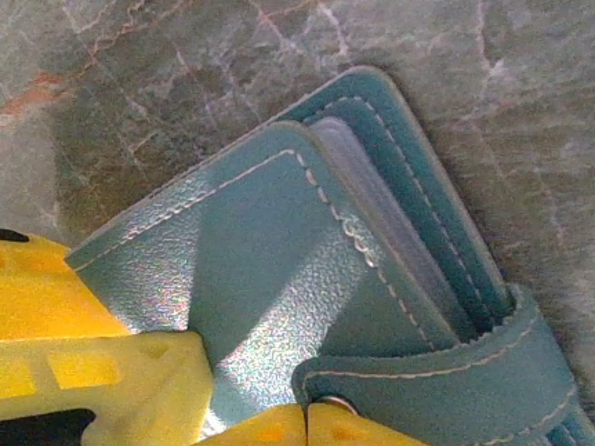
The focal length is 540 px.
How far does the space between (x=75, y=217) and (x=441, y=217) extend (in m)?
0.090

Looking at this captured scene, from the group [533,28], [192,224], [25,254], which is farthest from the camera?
[25,254]

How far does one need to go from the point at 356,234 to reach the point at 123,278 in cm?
5.1

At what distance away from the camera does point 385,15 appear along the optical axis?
7.5cm

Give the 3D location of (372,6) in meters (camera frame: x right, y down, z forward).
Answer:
(0.010, -0.030, 0.075)

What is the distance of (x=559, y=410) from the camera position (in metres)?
0.081

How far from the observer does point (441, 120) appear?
8.0 cm

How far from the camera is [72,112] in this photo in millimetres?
112

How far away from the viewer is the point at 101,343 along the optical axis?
9.6 centimetres

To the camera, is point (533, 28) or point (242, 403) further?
point (242, 403)

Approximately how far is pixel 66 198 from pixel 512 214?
0.099 metres

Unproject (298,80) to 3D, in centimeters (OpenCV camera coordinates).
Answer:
(0.0, -2.3, 8.6)

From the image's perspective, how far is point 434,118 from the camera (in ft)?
0.262

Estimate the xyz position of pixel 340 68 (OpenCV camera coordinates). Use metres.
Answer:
(0.007, -0.023, 0.082)

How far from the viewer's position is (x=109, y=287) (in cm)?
10.9

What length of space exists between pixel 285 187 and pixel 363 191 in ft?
0.038

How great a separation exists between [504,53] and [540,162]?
17 mm

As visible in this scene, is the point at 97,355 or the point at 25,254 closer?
the point at 97,355

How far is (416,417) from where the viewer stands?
0.279 feet

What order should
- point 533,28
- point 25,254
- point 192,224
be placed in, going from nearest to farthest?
point 533,28, point 192,224, point 25,254

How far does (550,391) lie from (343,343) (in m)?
0.032

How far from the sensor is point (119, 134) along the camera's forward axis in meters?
0.110
